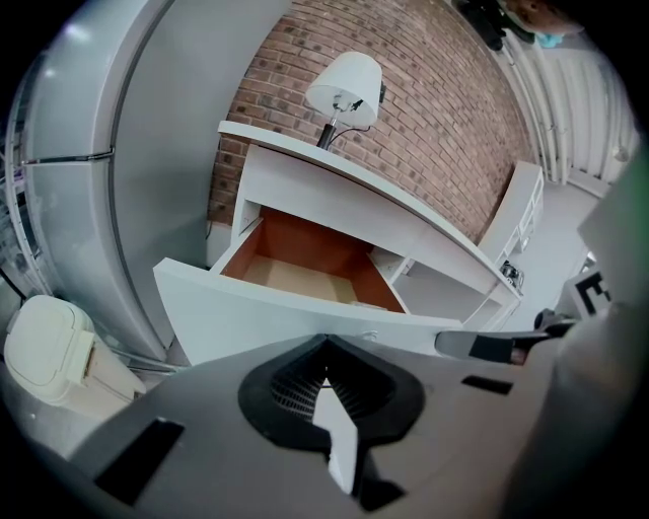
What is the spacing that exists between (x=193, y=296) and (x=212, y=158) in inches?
27.76

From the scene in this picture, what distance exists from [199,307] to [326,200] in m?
0.202

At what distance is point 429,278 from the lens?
0.752m

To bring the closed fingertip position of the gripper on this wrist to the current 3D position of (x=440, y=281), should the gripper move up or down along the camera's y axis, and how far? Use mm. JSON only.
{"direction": "down", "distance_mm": 77}

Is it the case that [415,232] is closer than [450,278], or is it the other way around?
[415,232]

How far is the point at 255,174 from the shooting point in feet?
0.636

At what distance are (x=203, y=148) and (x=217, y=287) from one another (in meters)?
0.622

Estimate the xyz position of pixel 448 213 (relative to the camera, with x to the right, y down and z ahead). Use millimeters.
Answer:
(964, -332, 948)

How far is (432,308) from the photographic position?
26.83 inches

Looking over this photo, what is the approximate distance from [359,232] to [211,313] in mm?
228

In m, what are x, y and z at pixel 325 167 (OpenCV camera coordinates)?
(0.004, -0.122, 0.192)

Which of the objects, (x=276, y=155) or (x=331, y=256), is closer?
(x=276, y=155)

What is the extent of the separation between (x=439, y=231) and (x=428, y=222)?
2.40 inches

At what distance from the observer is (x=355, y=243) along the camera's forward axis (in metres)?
0.375

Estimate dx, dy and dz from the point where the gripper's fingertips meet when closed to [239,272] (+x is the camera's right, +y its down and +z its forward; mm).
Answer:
(-145, -28, 128)

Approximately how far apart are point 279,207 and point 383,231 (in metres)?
0.177

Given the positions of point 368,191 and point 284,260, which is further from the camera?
point 284,260

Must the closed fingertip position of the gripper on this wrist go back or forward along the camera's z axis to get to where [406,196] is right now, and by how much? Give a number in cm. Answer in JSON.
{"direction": "forward", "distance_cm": 5.5}

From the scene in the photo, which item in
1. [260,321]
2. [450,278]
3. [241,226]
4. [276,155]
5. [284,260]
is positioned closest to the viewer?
[260,321]

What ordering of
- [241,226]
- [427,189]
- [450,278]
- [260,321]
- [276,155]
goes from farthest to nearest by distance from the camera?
[427,189], [450,278], [241,226], [276,155], [260,321]

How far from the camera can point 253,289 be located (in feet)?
0.328

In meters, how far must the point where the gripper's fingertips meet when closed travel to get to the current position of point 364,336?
0.032

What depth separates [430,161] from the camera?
72.8 centimetres

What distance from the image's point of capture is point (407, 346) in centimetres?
13.1

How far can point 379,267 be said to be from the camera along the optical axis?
0.341 meters

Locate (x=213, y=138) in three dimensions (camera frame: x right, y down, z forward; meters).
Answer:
(-0.419, -0.459, 0.428)

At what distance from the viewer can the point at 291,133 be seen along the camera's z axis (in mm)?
576
